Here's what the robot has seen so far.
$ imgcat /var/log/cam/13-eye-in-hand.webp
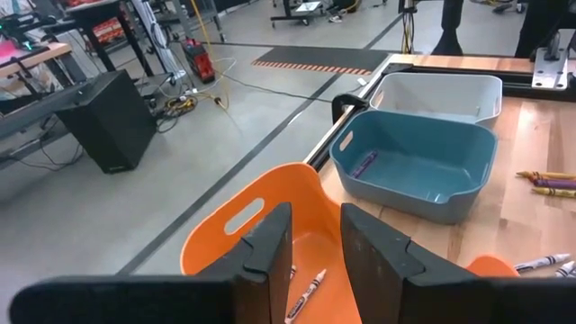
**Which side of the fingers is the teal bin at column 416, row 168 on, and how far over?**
right 19.4 cm

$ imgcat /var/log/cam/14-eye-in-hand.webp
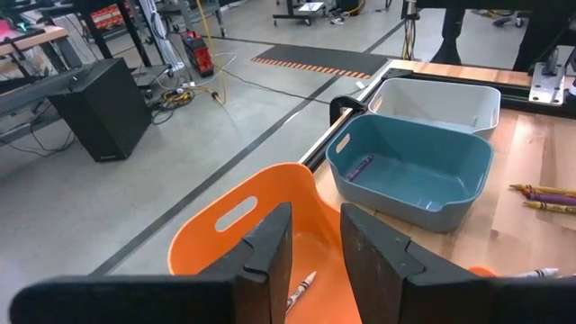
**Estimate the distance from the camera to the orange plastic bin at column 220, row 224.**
35.3 cm

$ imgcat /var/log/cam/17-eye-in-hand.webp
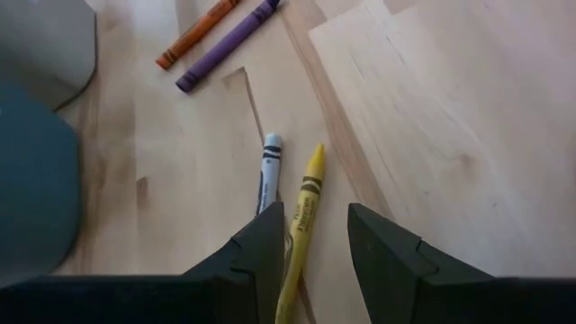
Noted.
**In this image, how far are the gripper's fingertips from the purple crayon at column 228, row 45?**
13.5 cm

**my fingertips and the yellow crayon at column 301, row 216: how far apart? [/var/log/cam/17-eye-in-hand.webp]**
1.6 cm

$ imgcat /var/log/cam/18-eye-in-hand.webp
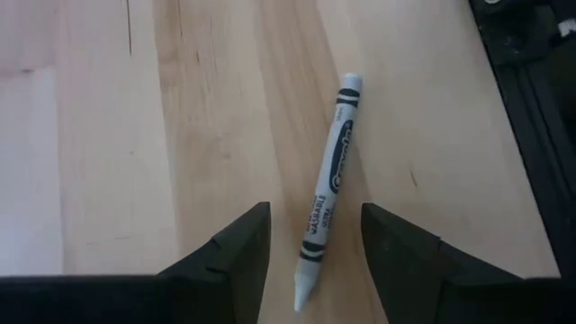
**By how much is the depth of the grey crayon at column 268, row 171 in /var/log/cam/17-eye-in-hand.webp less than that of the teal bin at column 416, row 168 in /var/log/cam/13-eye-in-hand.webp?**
33.6 cm

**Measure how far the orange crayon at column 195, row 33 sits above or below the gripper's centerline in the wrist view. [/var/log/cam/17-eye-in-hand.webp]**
up 7.2 cm

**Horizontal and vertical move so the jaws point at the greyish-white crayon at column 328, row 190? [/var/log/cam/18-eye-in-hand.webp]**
right 0.4 cm, up 1.0 cm

